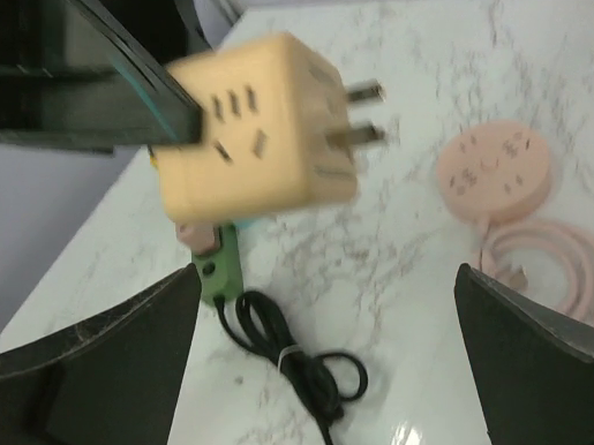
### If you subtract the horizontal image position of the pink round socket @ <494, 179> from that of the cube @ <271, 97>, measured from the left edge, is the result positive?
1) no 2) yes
1

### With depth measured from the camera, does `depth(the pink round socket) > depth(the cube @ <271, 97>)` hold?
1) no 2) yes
2

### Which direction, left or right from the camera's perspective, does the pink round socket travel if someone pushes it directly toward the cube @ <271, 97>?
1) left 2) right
1

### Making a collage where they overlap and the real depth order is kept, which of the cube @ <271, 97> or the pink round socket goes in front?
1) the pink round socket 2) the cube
2

